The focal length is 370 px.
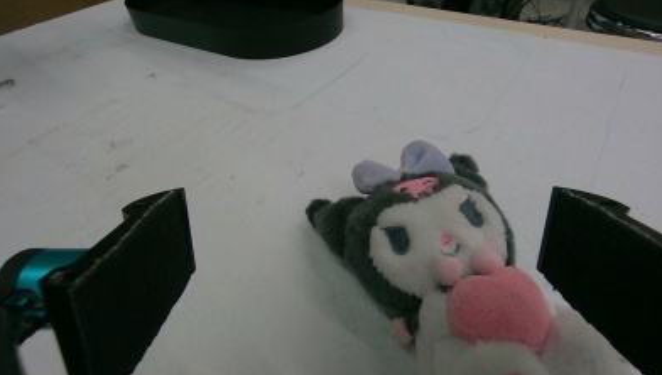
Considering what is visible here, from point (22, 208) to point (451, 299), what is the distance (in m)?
0.259

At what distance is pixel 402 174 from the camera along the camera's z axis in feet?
0.523

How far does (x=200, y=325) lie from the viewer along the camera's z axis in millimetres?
163

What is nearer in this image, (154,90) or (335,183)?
(335,183)

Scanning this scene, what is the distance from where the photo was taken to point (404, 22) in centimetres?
40.5

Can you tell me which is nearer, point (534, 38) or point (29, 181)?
point (29, 181)

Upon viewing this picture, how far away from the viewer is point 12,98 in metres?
0.342

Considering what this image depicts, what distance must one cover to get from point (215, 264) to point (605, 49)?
368mm

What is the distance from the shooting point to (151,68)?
1.202ft

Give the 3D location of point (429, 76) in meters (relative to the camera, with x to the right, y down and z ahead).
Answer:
(0.083, -0.093, 0.310)

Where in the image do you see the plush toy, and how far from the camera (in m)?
(441, 257), 0.122 m

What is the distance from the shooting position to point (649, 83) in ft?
0.915

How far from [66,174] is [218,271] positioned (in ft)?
0.496

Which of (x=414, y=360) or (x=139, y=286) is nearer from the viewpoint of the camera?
(x=139, y=286)

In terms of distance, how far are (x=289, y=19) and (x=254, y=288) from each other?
1.178 feet

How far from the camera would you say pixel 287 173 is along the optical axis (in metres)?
0.234

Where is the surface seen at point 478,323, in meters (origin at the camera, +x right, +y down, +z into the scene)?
(0.041, 0.038, 0.102)

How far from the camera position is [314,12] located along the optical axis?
44.1 cm
